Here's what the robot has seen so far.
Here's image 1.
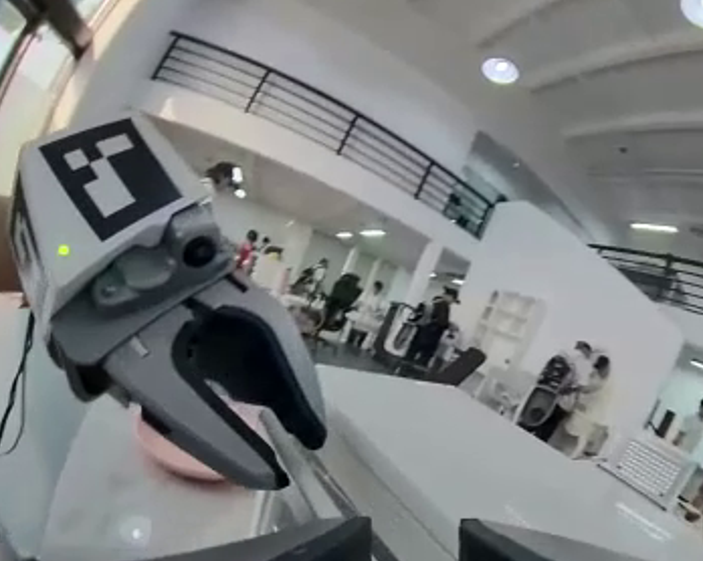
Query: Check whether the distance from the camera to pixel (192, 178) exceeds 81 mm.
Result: yep
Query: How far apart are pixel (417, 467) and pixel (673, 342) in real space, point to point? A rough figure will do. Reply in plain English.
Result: Pixel (417, 467) and pixel (673, 342) are 3760 mm apart.
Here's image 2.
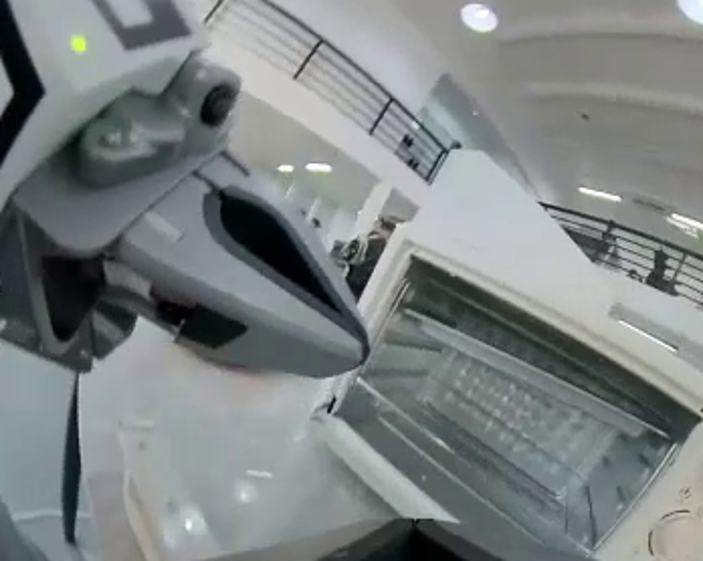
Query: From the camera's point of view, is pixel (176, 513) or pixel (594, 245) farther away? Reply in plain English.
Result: Of pixel (594, 245) and pixel (176, 513), the one sitting further away is pixel (594, 245).
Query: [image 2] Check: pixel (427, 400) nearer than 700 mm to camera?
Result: yep
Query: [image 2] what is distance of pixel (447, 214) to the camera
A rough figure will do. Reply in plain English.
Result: Pixel (447, 214) lies at roughly 5158 mm from the camera.
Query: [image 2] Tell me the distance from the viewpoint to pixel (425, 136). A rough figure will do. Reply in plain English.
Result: Measured from the camera, pixel (425, 136) is 5957 mm away.
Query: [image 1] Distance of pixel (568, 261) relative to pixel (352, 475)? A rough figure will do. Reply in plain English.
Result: From pixel (352, 475) to pixel (568, 261) it is 4593 mm.
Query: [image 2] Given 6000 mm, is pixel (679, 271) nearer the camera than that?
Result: yep
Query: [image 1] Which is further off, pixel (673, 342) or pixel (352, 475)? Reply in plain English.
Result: As for pixel (673, 342) and pixel (352, 475), the farther away is pixel (673, 342).
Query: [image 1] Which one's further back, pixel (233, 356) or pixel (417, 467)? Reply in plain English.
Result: Of pixel (233, 356) and pixel (417, 467), the one with the larger depth is pixel (233, 356).
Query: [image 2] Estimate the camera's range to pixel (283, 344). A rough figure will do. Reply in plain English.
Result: Pixel (283, 344) appears at a camera distance of 114 mm.
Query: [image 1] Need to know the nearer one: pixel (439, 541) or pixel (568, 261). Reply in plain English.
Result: Of pixel (568, 261) and pixel (439, 541), the one nearer the lens is pixel (439, 541).
